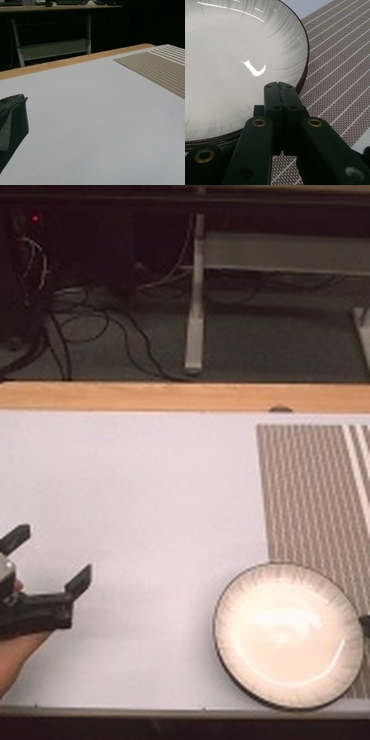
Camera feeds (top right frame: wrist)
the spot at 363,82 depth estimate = 7 in
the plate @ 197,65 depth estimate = 7 in
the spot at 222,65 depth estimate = 7 in
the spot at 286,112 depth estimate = 3 in
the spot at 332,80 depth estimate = 7 in
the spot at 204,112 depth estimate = 6 in
